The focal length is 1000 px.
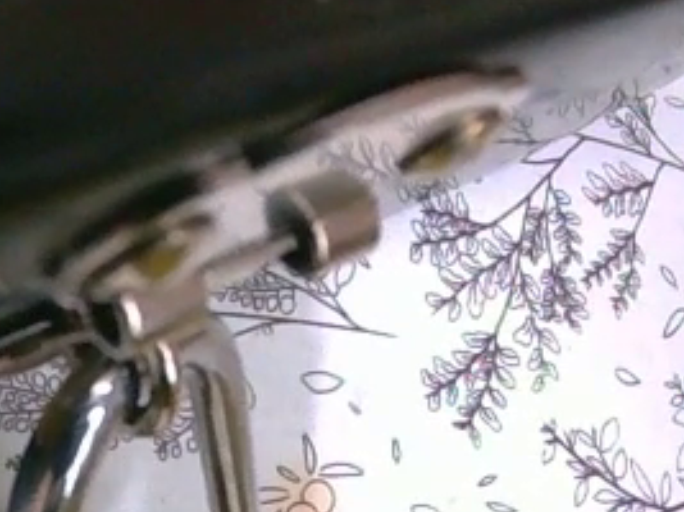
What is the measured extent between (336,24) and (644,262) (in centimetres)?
15.7

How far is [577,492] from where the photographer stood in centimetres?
15.6

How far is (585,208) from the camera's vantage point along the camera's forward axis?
17.7cm

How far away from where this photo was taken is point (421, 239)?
0.152m

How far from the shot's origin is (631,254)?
0.180 m

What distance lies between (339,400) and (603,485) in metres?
0.050

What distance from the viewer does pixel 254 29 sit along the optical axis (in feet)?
0.105

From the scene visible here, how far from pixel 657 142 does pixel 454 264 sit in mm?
61

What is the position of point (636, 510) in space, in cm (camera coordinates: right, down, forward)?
(4.6, 4.0, 16.2)

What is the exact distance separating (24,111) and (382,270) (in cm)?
11.8

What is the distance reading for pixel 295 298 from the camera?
0.135 m

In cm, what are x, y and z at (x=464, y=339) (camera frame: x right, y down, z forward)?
(1.8, 1.3, 15.1)

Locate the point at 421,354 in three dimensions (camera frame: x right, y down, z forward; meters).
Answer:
(0.011, 0.014, 0.146)

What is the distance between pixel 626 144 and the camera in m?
0.189

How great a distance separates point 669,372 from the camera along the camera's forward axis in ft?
0.581

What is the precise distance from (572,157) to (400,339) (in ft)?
0.178

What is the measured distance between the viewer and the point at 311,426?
0.130m
